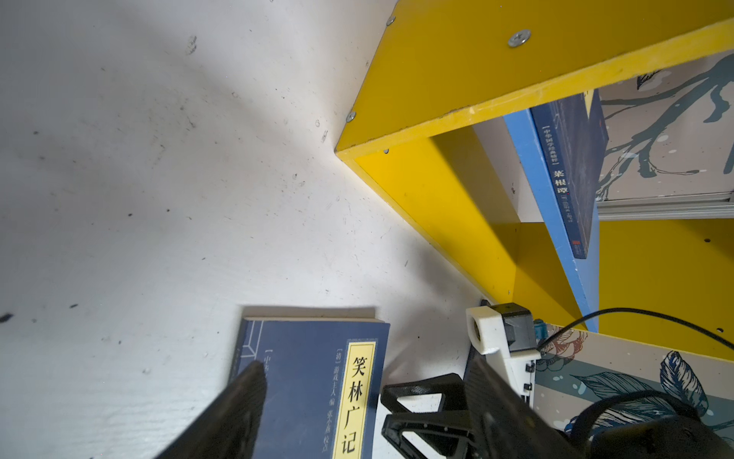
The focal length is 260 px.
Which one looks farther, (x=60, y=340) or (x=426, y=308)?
(x=426, y=308)

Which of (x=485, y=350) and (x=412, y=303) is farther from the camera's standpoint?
(x=412, y=303)

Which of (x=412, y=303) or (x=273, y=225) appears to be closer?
(x=273, y=225)

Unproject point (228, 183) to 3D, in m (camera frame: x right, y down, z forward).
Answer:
(-0.087, -0.024, 0.163)

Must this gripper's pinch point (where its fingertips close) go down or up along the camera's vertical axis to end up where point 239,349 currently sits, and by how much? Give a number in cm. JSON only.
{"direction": "down", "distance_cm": 2.2}

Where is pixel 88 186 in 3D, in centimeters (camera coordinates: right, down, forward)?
(-12.9, -1.6, 12.0)

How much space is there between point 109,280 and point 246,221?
7.0 centimetres

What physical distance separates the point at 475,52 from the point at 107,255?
0.735ft

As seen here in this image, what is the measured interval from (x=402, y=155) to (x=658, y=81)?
56.1 cm

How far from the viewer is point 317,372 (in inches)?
7.59

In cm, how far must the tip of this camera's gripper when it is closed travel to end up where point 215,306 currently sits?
11.0

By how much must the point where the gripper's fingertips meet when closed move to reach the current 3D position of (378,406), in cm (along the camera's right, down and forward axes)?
(1.4, 11.8, 16.2)

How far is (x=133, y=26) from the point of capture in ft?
0.43

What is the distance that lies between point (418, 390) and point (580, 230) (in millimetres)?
193

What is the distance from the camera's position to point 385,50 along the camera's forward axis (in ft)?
0.82

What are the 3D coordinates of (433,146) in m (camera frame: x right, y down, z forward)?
(0.084, -0.089, 0.319)

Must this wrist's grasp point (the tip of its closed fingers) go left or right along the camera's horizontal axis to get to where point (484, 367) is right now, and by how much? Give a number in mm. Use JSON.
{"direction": "right", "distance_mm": 40}

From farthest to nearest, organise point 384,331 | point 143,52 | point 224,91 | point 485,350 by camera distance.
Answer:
point 384,331 → point 485,350 → point 224,91 → point 143,52

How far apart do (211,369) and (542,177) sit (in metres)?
0.23

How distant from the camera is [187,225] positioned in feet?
0.48

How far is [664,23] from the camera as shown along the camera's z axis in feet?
0.31

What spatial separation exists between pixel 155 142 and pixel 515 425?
189 mm

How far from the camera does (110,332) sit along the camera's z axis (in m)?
0.12

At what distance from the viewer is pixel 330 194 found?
0.22m

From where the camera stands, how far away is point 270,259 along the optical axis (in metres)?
0.18

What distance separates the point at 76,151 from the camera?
0.385 ft

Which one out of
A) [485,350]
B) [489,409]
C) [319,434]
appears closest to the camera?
[489,409]
